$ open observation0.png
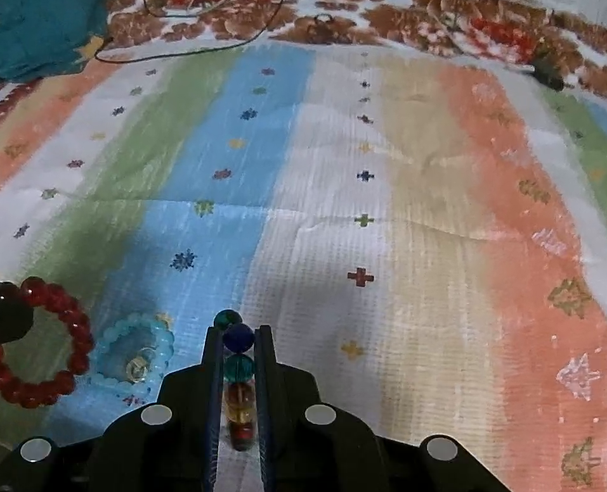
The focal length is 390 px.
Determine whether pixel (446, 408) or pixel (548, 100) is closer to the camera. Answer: pixel (446, 408)
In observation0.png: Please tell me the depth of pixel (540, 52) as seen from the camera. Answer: 60.7 centimetres
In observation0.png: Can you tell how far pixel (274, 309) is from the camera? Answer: 27.7 centimetres
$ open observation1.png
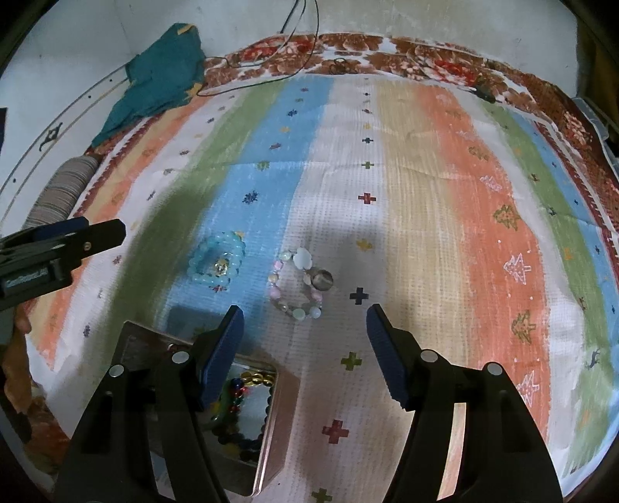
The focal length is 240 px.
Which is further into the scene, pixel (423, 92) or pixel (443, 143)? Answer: pixel (423, 92)
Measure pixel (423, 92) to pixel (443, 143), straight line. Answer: 24.1 centimetres
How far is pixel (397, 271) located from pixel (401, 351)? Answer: 14.8 centimetres
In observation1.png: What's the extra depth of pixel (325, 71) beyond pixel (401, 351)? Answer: 45.7 centimetres
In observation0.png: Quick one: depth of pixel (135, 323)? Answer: 26.9 centimetres
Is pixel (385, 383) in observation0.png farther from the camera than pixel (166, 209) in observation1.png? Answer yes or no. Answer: no
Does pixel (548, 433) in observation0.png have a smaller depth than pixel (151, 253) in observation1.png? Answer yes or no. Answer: yes
